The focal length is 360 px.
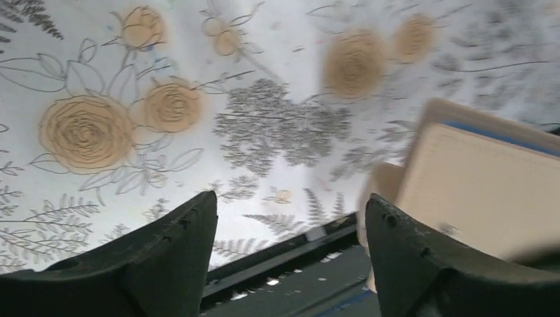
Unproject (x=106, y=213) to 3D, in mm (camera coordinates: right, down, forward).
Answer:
(-93, 30, 196)

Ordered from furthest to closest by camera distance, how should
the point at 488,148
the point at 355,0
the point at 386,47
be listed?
the point at 386,47 → the point at 355,0 → the point at 488,148

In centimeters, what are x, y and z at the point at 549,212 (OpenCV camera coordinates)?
(10.8, 2.2, 13.7)

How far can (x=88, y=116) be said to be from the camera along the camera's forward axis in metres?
0.170

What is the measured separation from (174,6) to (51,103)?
2.76 inches

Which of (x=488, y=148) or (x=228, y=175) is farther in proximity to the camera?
(x=228, y=175)

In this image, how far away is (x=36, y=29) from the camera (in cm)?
14.9

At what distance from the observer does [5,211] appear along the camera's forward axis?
17.7 cm

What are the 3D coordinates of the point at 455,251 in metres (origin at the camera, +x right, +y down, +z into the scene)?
(0.042, 0.022, 0.084)

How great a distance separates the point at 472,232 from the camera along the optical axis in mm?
154

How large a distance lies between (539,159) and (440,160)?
34 millimetres

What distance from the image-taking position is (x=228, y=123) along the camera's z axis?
197 millimetres

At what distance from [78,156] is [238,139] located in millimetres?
80

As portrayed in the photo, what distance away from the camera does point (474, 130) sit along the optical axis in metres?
0.137

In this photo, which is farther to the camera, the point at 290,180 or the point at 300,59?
the point at 290,180

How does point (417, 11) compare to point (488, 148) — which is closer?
point (488, 148)

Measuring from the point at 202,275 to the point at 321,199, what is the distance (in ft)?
0.439

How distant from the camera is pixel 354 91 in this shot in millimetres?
217

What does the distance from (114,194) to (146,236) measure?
0.110 m

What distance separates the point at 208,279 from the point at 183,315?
147mm

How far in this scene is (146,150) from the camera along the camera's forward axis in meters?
0.188

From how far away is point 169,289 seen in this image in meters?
0.093

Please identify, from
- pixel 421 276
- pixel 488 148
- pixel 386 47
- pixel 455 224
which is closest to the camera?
pixel 421 276
